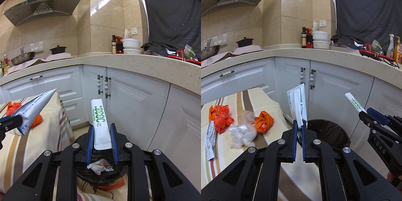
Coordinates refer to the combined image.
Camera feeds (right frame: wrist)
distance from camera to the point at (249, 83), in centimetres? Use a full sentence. From the lens, the point at (249, 83) is about 67.5 centimetres away.
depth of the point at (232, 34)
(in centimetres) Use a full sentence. The range from the camera to the point at (232, 34) is 71.1 centimetres.
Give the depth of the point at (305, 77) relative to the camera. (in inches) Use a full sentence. Relative to the camera, the point at (305, 77) sits at a depth of 22.3 inches.
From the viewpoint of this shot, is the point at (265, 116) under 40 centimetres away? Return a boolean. true
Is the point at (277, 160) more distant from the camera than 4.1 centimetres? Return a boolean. true
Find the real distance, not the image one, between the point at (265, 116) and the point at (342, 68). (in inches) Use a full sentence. The real-world distance between the point at (265, 116) and the point at (342, 68) is approximately 14.1 inches.
